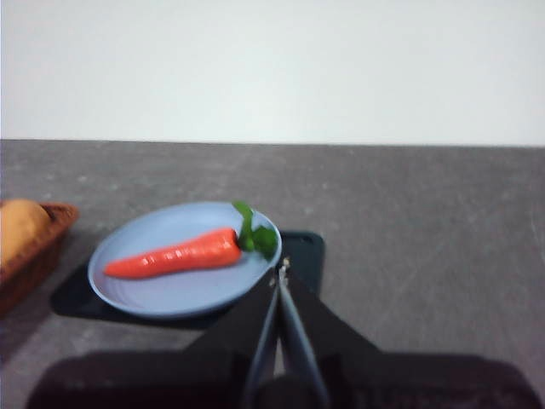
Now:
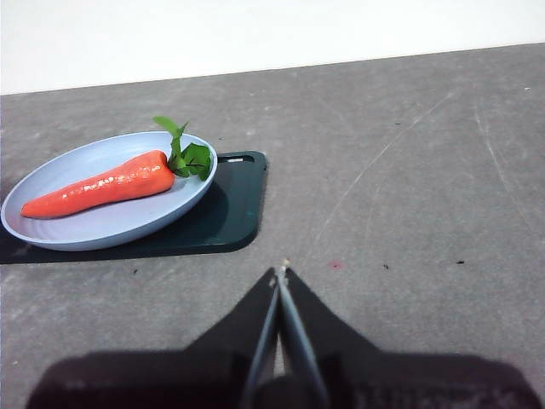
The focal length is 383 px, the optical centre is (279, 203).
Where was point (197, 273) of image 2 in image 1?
hidden
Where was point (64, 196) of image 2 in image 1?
[144, 261]
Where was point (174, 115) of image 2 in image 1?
[239, 182]
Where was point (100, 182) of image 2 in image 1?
[177, 252]
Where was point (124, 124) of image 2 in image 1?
[193, 186]
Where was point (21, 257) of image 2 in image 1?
[97, 313]
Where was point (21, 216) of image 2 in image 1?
[104, 274]
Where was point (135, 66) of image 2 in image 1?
[206, 128]
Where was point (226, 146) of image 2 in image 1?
[286, 222]
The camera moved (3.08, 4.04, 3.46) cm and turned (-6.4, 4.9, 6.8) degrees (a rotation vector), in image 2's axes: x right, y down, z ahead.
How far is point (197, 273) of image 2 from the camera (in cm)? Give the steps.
Match in image 1: hidden, so can't triangulate
Depth by eye ≈ 30.0 cm
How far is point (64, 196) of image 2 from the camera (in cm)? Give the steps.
Match in image 1: (144, 261)
Lens distortion: small
Without the rotation = (144, 261) rotated by (6.4, -4.9, -6.8) degrees = (114, 237)
Parallax in x = 114 − 64 = 50 px
Pixels from centre = 114 − 279 = -165 px
Depth = (focal length × move right − pixels from centre × move ahead) ÷ parallax = (383 × 3.08 − (-165) × 3.46) ÷ 50 = (1179.64 − (-570.9)) ÷ 50 = 1750.54 ÷ 50 = 35.0 cm
